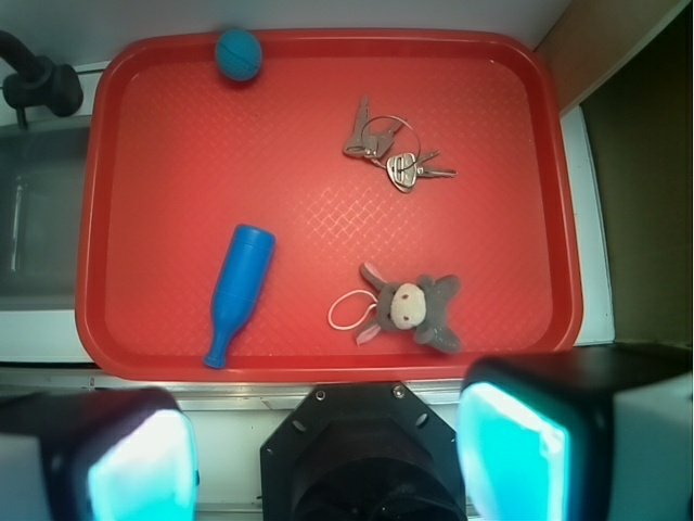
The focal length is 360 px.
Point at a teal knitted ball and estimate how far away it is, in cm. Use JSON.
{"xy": [240, 53], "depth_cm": 29.5}
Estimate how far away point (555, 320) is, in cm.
29.3
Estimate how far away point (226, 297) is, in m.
0.267
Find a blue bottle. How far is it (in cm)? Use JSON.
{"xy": [240, 290], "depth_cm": 26.8}
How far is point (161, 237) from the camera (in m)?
0.301
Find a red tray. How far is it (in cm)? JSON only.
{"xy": [163, 162], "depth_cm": 30.8}
